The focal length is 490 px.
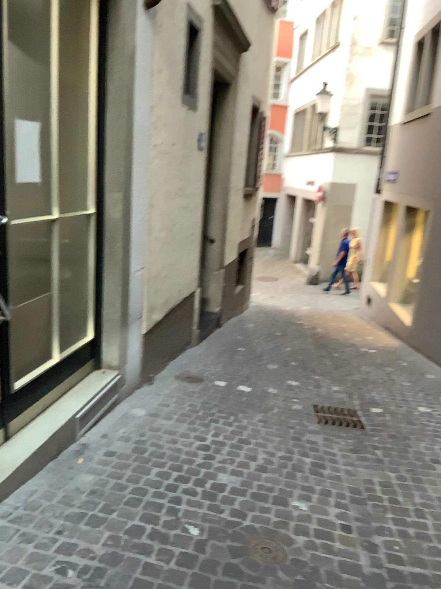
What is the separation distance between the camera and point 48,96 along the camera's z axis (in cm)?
238

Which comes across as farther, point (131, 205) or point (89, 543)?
point (131, 205)

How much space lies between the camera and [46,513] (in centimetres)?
215

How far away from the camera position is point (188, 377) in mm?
4188

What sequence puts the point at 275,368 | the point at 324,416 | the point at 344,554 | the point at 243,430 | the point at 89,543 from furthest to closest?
the point at 275,368 > the point at 324,416 > the point at 243,430 > the point at 344,554 > the point at 89,543

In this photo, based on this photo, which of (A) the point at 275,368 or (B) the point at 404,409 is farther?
(A) the point at 275,368

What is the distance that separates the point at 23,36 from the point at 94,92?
710mm

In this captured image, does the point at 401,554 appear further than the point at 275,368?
No

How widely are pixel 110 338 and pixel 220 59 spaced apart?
3.11 meters

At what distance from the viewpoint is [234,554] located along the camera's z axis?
207 centimetres

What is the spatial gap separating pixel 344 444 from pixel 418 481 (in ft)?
1.76

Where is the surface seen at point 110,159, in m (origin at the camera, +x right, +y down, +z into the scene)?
(-0.69, -0.82, 3.12)

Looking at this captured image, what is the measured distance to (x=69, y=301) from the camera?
294 cm

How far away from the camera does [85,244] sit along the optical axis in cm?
309

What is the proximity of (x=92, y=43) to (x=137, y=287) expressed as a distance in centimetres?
151

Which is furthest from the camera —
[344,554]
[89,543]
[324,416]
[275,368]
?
[275,368]

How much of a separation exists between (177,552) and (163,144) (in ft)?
8.49

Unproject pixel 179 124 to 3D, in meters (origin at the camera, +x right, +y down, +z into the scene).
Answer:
(-0.31, -1.25, 3.76)

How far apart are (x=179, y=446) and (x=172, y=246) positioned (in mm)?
1685

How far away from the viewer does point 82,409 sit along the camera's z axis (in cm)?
286

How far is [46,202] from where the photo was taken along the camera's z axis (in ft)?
8.57

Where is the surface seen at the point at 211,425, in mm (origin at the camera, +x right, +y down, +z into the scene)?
(-56, 926, 3314)

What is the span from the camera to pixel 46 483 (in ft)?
7.76
